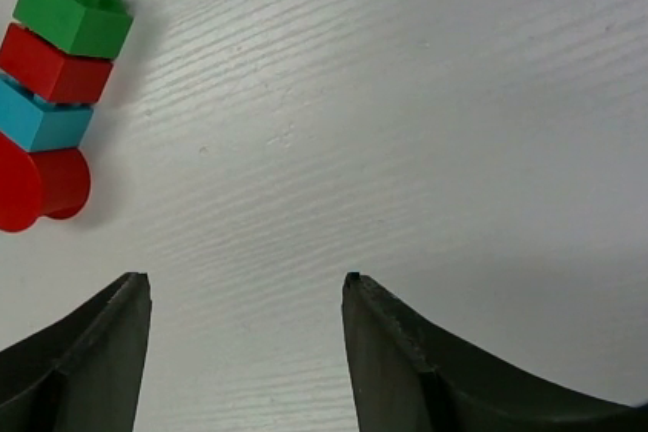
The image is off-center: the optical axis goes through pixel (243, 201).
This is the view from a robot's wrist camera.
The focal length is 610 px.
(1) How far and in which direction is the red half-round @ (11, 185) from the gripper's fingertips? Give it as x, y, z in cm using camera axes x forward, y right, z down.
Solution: (10.1, -9.6, -2.8)
